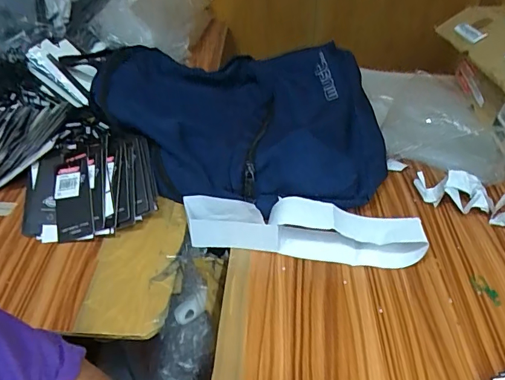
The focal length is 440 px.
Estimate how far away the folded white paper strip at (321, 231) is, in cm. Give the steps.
Edges: (185, 213), (428, 242)
Actual span ≈ 29.8 cm
Apparent span = √((428 - 185)² + (242 - 213)²) = 245 px
Depth = focal length × actual span / apparent span = 440 × 29.8 / 245 = 53.5 cm
